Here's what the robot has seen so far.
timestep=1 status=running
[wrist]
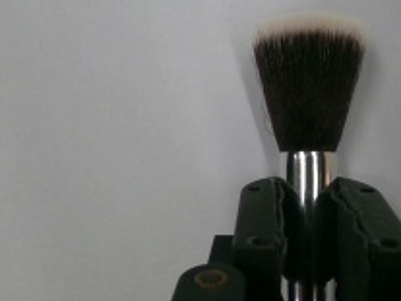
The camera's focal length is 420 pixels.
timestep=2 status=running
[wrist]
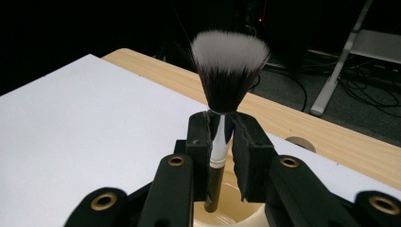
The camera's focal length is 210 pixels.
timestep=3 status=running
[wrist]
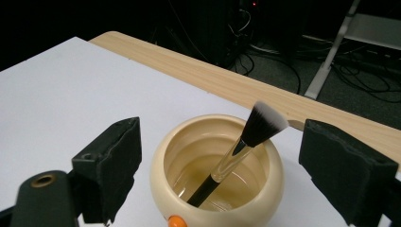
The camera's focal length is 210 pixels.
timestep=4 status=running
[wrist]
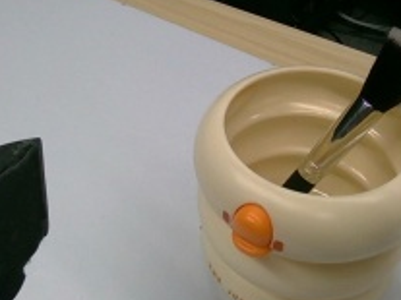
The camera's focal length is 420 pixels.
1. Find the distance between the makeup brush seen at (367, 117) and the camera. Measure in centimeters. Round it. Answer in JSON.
{"answer_cm": 18}
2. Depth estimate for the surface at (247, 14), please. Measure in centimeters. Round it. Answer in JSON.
{"answer_cm": 47}
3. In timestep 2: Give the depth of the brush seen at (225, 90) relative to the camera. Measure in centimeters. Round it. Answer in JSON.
{"answer_cm": 8}
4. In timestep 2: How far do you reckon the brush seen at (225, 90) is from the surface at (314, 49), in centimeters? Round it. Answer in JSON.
{"answer_cm": 187}
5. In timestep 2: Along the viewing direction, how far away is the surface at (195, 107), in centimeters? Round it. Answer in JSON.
{"answer_cm": 36}
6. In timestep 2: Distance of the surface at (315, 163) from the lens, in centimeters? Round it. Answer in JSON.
{"answer_cm": 27}
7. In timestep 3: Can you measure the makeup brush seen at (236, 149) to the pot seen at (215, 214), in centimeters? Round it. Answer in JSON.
{"answer_cm": 5}
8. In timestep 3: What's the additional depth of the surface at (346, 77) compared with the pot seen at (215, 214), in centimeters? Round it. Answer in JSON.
{"answer_cm": 123}
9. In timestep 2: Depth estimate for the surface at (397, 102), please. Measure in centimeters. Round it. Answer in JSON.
{"answer_cm": 126}
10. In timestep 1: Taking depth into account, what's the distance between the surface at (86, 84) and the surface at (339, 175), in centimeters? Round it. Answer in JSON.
{"answer_cm": 7}
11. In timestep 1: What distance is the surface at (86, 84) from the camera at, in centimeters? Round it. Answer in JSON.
{"answer_cm": 12}
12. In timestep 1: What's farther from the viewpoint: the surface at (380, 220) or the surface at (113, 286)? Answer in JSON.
{"answer": "surface at (113, 286)"}
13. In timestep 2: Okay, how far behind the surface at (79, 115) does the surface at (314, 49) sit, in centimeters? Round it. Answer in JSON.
{"answer_cm": 126}
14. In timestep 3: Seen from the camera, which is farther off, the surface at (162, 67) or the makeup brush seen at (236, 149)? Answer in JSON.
{"answer": "surface at (162, 67)"}
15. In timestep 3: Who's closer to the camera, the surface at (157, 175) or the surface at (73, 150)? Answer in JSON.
{"answer": "surface at (157, 175)"}
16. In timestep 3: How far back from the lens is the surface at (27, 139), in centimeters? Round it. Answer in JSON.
{"answer_cm": 30}
